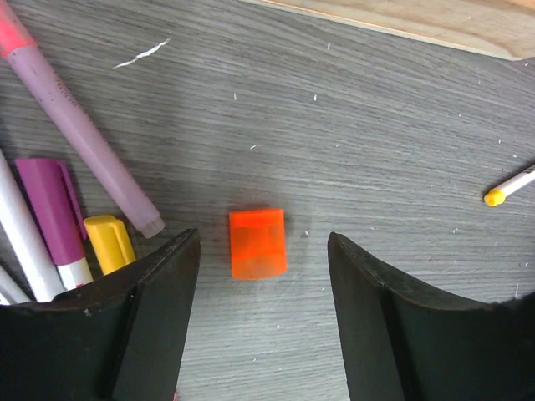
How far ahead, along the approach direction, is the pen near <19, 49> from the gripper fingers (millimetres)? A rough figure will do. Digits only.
29

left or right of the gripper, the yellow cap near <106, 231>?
left

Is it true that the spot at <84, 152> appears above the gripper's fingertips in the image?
yes

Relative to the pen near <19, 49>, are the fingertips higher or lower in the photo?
lower

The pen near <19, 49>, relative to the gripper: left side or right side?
left

